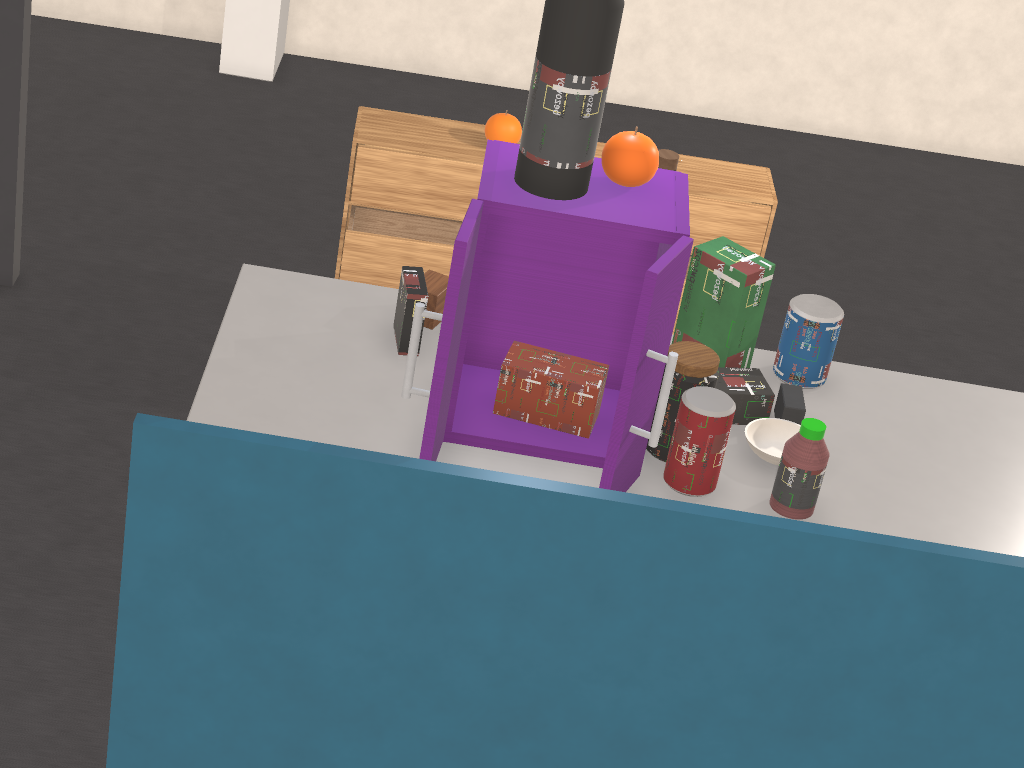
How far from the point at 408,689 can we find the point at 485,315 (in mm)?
564

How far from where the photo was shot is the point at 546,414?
101.02 inches

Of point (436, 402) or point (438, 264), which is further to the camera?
point (438, 264)

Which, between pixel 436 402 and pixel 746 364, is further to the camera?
pixel 746 364

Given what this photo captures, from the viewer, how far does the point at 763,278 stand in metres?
2.685

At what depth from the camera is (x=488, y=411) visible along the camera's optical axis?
101.84 inches

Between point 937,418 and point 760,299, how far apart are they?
0.995ft

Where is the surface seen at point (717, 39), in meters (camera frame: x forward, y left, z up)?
(5.847, -0.578, 0.969)

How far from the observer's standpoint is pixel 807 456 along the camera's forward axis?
8.119 feet

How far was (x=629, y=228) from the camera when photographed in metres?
2.381

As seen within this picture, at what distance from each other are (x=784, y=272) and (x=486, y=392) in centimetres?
267.0

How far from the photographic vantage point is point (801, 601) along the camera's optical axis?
218.8cm

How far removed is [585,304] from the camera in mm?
2624

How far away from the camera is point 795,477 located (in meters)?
2.488

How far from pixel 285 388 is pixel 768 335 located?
246.1cm

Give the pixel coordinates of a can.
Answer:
(808,341)

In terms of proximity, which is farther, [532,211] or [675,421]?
[675,421]

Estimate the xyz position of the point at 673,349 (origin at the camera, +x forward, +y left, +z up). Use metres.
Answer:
(2.537, -0.197, 0.042)
